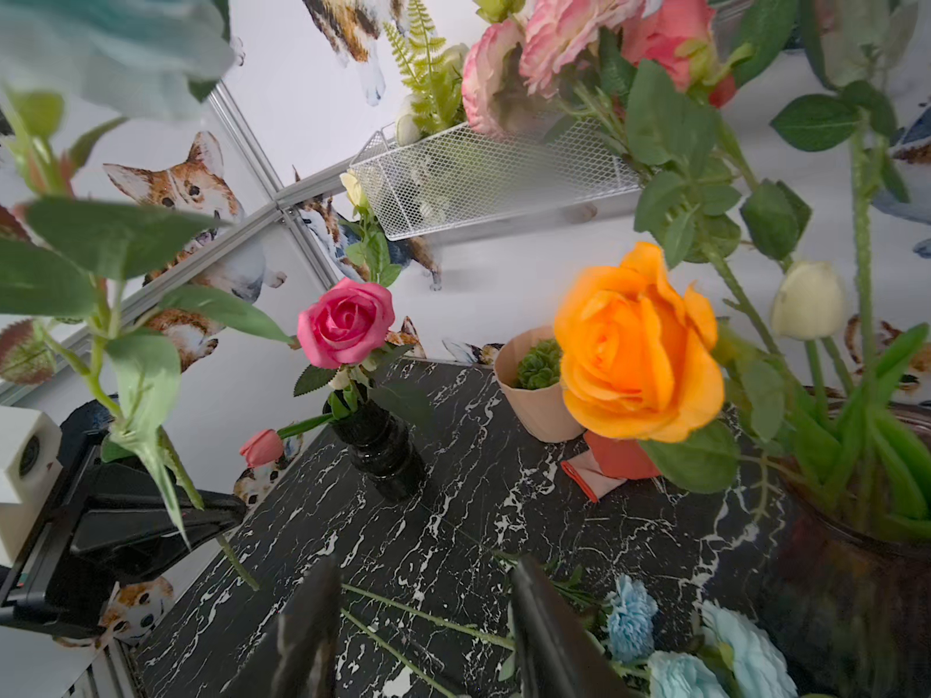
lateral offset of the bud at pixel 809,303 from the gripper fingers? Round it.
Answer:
right 8 in
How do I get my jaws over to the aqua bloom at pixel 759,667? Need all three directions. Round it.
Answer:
right 10 in, down 10 in and forward 4 in
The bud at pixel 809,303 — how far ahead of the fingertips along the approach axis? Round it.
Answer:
6 in
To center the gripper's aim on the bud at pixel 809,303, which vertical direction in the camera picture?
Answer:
up
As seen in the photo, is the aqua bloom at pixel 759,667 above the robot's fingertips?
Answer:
no
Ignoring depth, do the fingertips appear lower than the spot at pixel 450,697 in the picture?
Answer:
no
